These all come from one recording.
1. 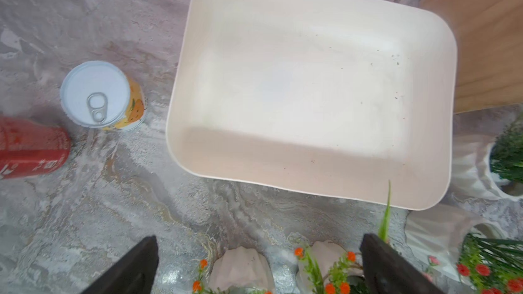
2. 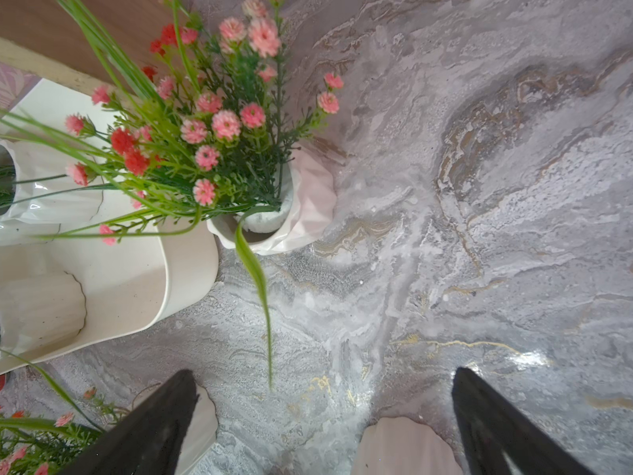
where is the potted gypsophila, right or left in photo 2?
left
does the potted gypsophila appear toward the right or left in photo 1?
right
